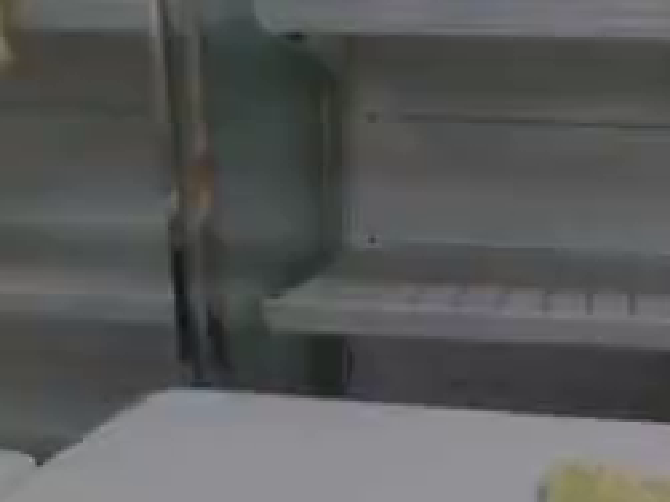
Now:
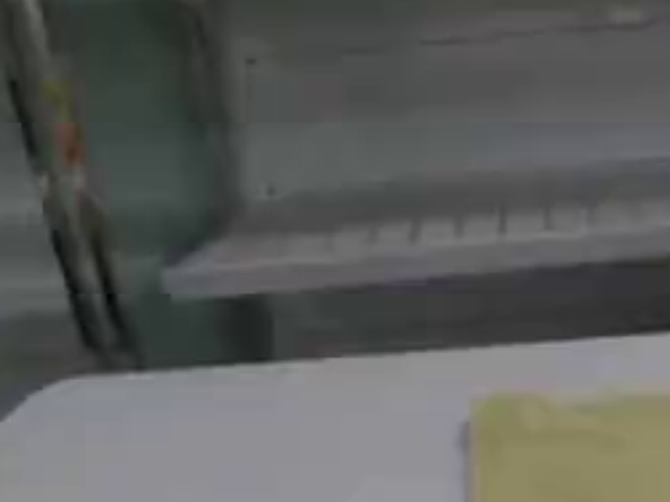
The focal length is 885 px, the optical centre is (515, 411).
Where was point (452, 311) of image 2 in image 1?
[526, 377]
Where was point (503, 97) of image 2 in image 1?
[605, 182]
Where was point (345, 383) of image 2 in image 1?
[431, 430]
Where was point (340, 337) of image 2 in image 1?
[414, 387]
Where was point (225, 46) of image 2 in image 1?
[353, 102]
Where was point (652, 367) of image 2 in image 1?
out of view
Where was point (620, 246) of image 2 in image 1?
out of view
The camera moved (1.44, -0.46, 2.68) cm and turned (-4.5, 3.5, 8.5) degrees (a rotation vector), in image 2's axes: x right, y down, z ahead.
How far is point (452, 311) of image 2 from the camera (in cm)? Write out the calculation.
Match in image 1: (526, 377)
Lens distortion: small
Without the rotation = (526, 377) rotated by (4.5, -3.5, -8.5) degrees = (462, 310)
Parallax in x = 462 - 452 = 10 px
Pixels from centre = 462 - 515 = -53 px
Depth = (focal length * move right - pixels from centre * move ahead) / parallax = (885 * 1.44 - (-53) * 2.68) / 10 = (1274.4 - (-142.04)) / 10 = 1416.44 / 10 = 141.6 cm
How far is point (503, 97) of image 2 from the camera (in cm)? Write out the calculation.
Match in image 1: (605, 182)
Lens distortion: small
Without the rotation = (605, 182) rotated by (4.5, -3.5, -8.5) degrees = (512, 100)
Parallax in x = 512 - 503 = 9 px, too small to triangulate
Estimated depth ≈ 133.2 cm
